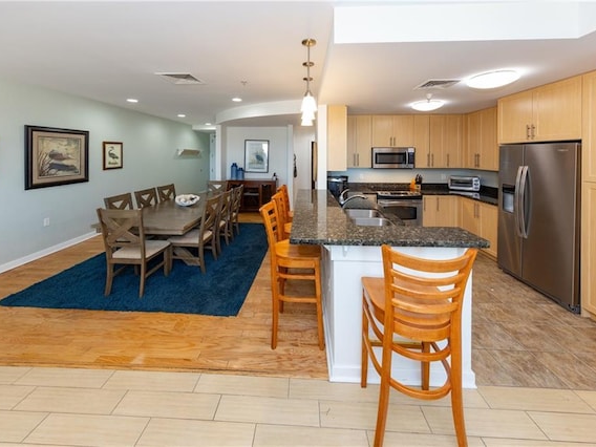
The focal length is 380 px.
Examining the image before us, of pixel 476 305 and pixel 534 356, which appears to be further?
pixel 476 305

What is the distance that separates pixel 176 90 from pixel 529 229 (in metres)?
4.64

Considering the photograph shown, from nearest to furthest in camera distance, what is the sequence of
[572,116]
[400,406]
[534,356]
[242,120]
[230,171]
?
[400,406] < [534,356] < [572,116] < [242,120] < [230,171]

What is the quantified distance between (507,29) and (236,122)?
20.2 feet

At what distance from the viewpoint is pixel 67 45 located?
3.19m

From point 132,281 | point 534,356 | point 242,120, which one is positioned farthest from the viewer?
point 242,120

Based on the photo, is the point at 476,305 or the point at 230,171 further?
the point at 230,171

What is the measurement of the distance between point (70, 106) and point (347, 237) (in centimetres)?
538

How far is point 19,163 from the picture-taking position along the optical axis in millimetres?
4682

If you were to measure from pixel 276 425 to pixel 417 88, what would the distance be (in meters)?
3.37

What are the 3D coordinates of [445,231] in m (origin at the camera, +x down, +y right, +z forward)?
(0.05, 0.89, 2.31)

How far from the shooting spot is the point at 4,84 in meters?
4.40

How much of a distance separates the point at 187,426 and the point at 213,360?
63cm

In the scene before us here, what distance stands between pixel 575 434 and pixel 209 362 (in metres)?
2.01

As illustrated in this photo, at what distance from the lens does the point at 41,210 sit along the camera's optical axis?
5104 millimetres

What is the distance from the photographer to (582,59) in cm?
280

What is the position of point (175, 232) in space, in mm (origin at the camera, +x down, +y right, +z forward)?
(88, -1202, 3714)

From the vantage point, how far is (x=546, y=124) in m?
3.66

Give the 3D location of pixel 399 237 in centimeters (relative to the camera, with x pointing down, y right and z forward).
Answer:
(8, 55, 208)

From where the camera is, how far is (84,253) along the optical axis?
531 centimetres

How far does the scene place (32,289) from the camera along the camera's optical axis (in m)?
3.83

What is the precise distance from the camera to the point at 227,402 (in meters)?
2.06
